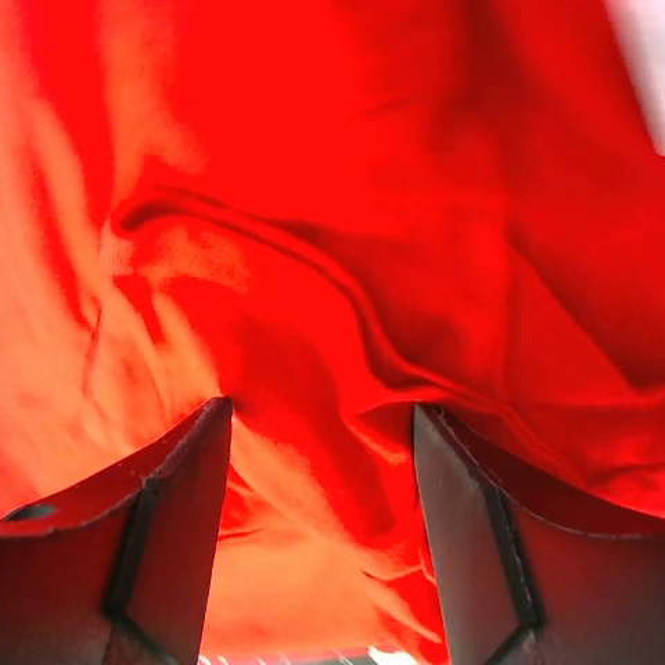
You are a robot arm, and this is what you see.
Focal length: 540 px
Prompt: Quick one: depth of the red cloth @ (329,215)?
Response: 127mm

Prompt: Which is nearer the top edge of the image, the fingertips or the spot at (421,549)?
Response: the fingertips

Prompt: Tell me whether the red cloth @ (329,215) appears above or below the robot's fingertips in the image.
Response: above

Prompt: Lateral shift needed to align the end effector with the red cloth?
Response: 2mm right

